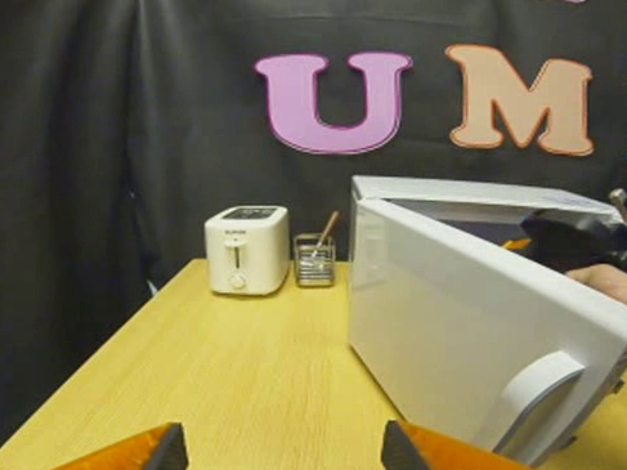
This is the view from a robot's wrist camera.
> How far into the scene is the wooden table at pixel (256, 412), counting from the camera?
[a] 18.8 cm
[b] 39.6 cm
b
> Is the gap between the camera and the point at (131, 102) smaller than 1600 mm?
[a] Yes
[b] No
a
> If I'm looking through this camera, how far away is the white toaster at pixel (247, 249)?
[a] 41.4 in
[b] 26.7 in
b
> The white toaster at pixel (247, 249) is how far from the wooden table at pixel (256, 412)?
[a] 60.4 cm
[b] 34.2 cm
b
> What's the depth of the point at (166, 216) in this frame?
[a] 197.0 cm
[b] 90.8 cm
b
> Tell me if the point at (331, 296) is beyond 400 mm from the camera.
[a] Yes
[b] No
a
